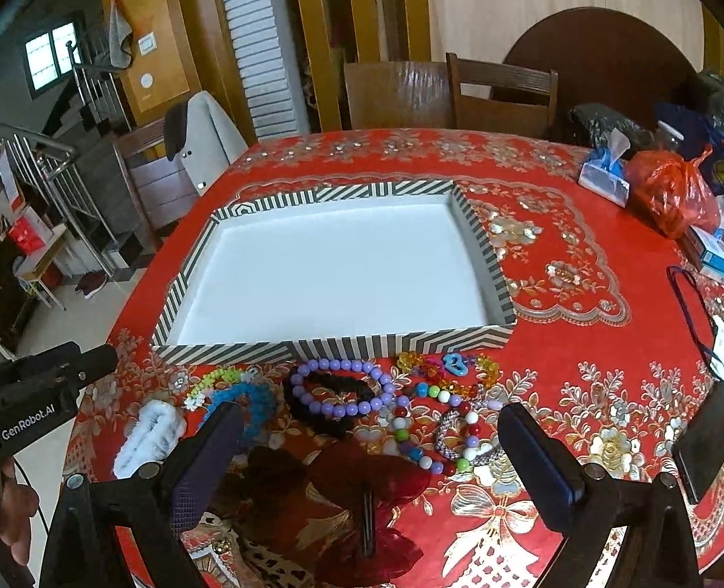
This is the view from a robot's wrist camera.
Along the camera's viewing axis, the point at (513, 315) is 218mm out.
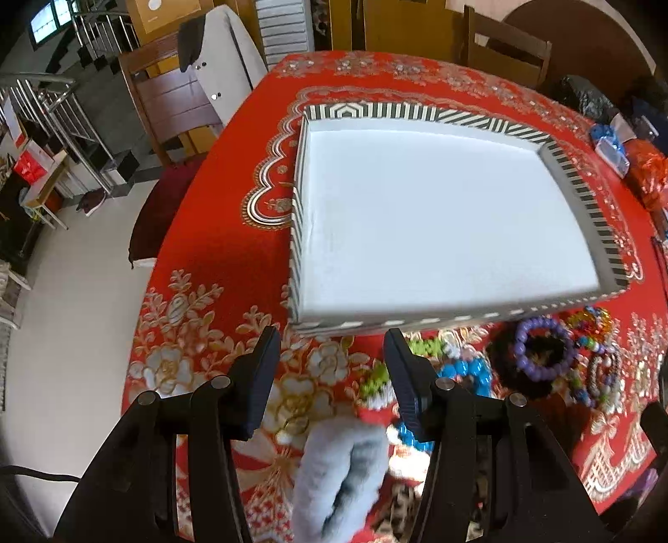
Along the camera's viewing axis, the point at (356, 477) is 95mm out.
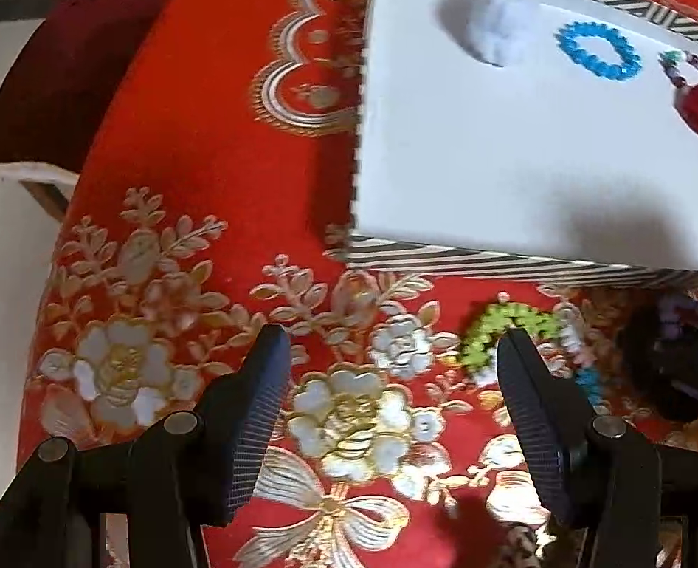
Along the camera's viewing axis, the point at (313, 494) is 175mm out.
